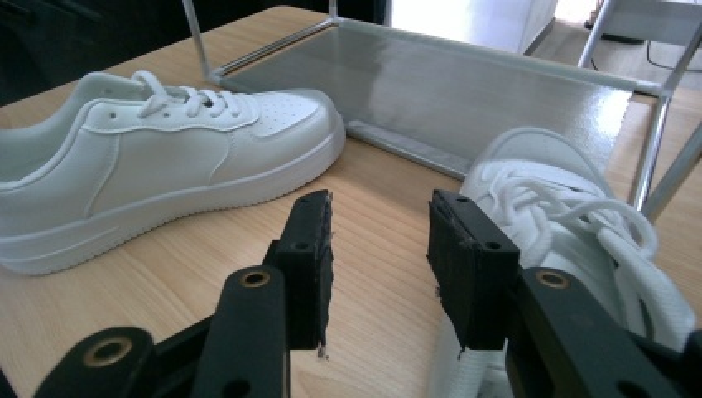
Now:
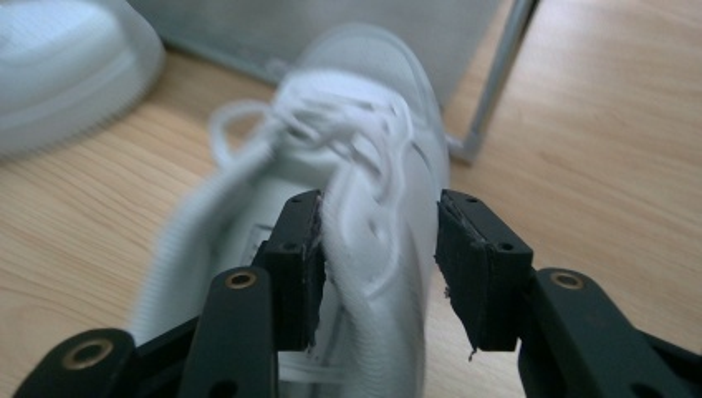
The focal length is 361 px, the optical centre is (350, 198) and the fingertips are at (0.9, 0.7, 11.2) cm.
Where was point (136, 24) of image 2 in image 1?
[337, 115]
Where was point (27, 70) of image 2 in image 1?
[268, 144]
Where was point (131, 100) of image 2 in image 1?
[321, 172]
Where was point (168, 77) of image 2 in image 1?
[343, 155]
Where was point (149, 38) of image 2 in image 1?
[341, 127]
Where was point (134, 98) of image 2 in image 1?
[323, 171]
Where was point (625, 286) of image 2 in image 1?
out of view
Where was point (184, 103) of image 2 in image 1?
[359, 177]
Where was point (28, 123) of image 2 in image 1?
[254, 183]
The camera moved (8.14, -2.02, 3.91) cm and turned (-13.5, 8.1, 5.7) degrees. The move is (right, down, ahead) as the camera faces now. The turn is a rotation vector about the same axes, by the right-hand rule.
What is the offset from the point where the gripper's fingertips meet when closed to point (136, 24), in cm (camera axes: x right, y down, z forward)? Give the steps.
In image 1: (337, 115)
Lens distortion: small
Corrected for the turn = (337, 115) rotated by (13.5, -8.1, -5.7) degrees = (268, 21)
Disparity in x = 268 - 136 = 132 px
Pixels from centre = 268 - 350 = -82 px
Depth = (focal length × move right - pixels from centre × move ahead) / disparity = (361 × 8.14 - (-82) × 3.91) / 132 = (2938.54 - (-320.62)) / 132 = 3259.16 / 132 = 24.7 cm
Right of the camera ≈ -14.8 cm
Down from the camera ≈ -12.1 cm
Offset = (right, down, depth) - fingertips = (-14.8, -12.1, 24.7) - (0.9, 0.7, 11.2) = (-15.7, -12.8, 13.5) cm
Would closing now pinch that exact spot? no
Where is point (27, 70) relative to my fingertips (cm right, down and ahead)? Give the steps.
In image 1: (268, 144)
Lens distortion: small
Corrected for the turn = (268, 144) rotated by (13.5, -8.1, -5.7) degrees = (194, 60)
Disparity in x = 194 - 27 = 167 px
Pixels from centre = 194 - 350 = -156 px
Depth = (focal length × move right - pixels from centre × move ahead) / disparity = (361 × 8.14 - (-156) × 3.91) / 167 = (2938.54 - (-609.96)) / 167 = 3548.5 / 167 = 21.2 cm
Right of the camera = (x - centre x) × depth / focal length = (27 - 350) × 21.2 / 361 = -19.0 cm
Down from the camera = (y - centre y) × depth / focal length = (70 - 198) × 21.2 / 361 = -7.5 cm
Offset = (right, down, depth) - fingertips = (-19.0, -7.5, 21.2) - (0.9, 0.7, 11.2) = (-19.9, -8.2, 10.0) cm
Would closing now pinch that exact spot? no
